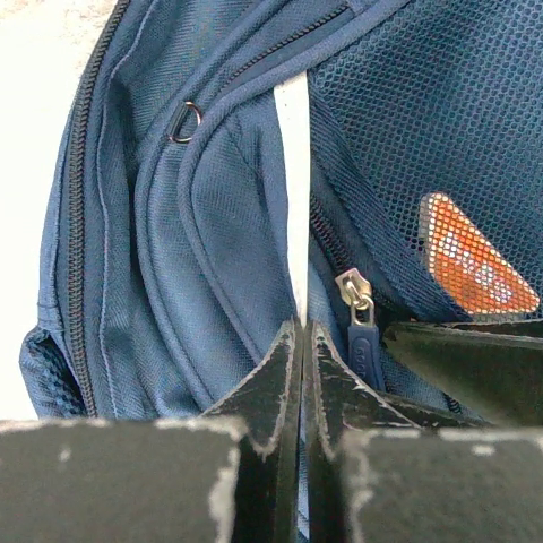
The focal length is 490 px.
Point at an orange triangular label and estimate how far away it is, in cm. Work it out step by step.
Location: (467, 266)
Edge pixels: (420, 214), (509, 312)
Size in the image = √((509 - 420)² + (312 - 214)²) = 132 px
Actual size ≈ 4.7 cm
Depth = focal length · actual size / size in the image = 490 · 4.7 / 132 = 17.4 cm
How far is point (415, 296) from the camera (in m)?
0.164
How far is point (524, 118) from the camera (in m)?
0.148
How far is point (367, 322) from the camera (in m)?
0.163
